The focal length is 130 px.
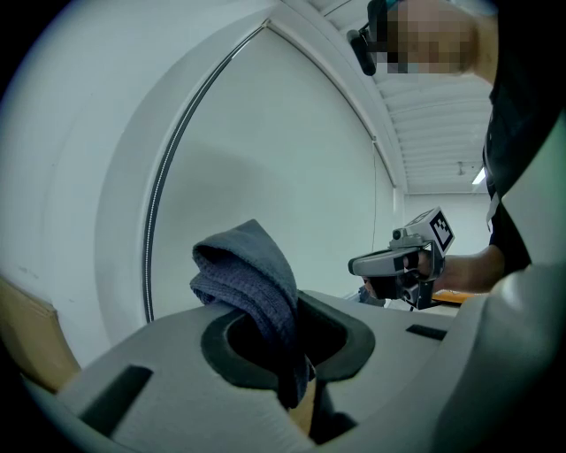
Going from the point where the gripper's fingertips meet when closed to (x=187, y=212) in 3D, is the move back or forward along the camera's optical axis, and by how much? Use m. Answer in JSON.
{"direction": "forward", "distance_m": 0.214}

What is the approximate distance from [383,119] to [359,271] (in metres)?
2.159

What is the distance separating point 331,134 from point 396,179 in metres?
2.645

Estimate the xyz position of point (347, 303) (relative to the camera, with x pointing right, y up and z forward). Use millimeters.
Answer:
(43, -53, 77)

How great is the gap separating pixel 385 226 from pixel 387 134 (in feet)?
4.475

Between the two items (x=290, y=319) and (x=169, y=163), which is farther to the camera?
(x=169, y=163)

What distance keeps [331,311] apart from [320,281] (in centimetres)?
70.3

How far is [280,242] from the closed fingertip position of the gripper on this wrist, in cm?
41.2

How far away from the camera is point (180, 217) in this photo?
0.313 metres

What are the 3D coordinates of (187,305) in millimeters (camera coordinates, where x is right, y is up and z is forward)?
(-279, -243, 309)

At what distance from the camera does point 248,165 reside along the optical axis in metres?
0.439

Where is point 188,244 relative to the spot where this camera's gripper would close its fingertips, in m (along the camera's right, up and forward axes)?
(-0.269, -0.005, 0.215)

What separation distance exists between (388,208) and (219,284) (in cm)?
268.0

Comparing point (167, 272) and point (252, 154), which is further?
point (252, 154)

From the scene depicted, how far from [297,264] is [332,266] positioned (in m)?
0.320

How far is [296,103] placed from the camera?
0.591 m

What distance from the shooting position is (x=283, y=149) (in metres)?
0.533

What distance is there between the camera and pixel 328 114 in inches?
31.06

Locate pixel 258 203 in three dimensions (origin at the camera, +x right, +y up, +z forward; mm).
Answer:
(-84, 70, 464)

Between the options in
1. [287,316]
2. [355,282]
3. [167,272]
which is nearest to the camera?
[287,316]

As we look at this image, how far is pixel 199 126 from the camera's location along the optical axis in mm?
326

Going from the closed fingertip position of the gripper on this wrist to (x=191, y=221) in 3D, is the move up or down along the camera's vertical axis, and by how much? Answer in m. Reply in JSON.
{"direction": "up", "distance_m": 0.059}

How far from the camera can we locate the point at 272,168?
50.1 cm

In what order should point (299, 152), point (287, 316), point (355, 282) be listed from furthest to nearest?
point (355, 282) > point (299, 152) > point (287, 316)

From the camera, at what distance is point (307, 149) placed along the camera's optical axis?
0.629 metres

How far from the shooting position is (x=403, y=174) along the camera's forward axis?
89.87 inches

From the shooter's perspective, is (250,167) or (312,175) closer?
(250,167)
